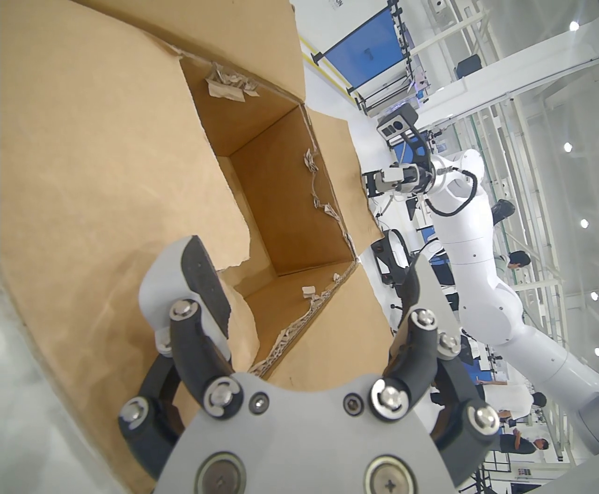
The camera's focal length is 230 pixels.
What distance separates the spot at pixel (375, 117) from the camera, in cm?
Around 531.7 centimetres
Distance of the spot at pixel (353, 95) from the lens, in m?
Around 4.066 metres
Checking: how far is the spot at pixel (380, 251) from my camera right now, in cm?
Around 285.6 centimetres
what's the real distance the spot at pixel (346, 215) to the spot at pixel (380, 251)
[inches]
Around 105.2 inches
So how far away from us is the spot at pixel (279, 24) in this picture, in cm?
Around 24.1 centimetres
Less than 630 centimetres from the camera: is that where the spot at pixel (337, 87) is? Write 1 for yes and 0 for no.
1
